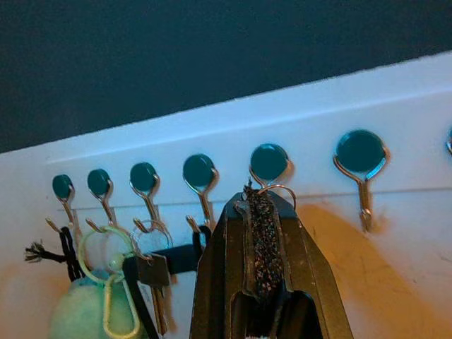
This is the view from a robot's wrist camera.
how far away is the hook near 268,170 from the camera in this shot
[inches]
About 5.6 inches.
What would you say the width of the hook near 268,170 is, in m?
0.021 metres, roughly.
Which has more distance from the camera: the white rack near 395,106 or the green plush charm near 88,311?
Looks like the green plush charm.
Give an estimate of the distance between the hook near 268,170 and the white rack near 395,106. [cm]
About 6.2 centimetres.
